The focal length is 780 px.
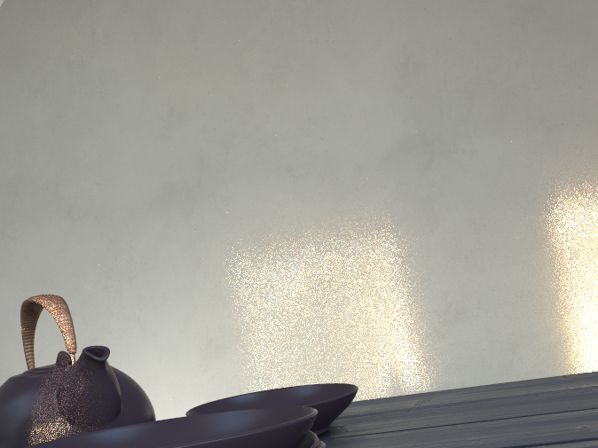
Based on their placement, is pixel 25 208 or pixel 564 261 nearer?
pixel 564 261

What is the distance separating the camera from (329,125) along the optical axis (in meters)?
4.23

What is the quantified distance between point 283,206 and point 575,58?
5.35 feet

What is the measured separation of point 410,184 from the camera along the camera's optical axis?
4.15 meters

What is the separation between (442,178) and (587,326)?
1.03 metres

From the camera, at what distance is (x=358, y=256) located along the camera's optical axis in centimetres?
416

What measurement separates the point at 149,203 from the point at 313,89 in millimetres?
1100

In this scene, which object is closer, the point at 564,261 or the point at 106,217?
the point at 564,261

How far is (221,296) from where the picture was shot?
4.25 m

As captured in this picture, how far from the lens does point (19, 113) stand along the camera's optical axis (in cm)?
449

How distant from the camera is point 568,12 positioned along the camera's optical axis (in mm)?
4103

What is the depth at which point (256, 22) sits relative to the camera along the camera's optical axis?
433 centimetres

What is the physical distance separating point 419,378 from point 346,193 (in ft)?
3.42

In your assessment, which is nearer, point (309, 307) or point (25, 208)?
point (309, 307)

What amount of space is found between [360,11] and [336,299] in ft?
4.97

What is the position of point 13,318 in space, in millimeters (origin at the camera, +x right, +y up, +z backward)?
(-1680, -547, -4418)

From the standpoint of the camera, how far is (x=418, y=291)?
410 cm

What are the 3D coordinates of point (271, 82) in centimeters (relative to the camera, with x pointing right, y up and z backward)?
(-15, 76, -429)

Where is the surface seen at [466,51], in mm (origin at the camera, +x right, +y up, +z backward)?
(855, 868, -4157)

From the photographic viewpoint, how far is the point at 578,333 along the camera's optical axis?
398 cm

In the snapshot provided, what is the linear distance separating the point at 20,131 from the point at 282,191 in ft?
5.20
